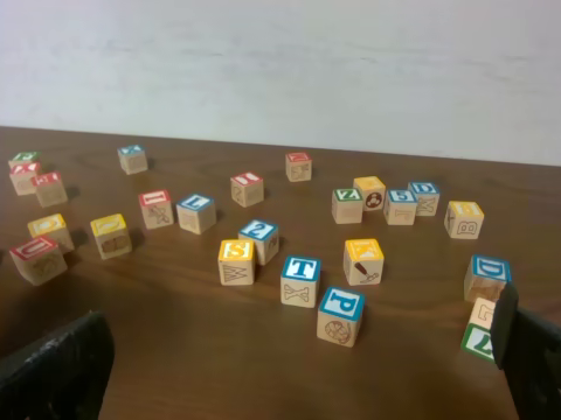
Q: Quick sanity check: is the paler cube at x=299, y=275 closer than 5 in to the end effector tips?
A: No.
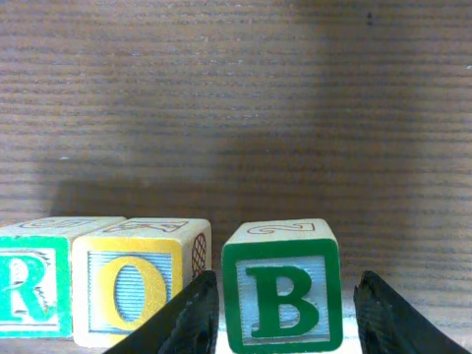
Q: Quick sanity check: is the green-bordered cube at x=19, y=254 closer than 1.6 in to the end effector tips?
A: No.
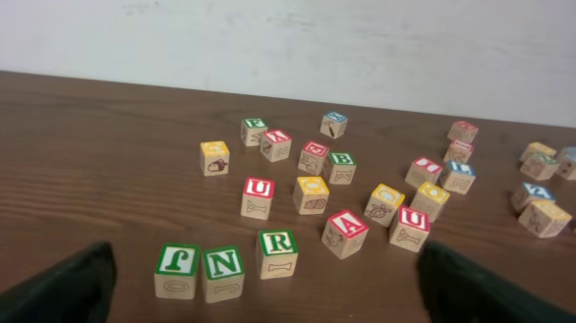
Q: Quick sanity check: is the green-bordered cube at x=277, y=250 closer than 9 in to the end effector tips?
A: Yes.
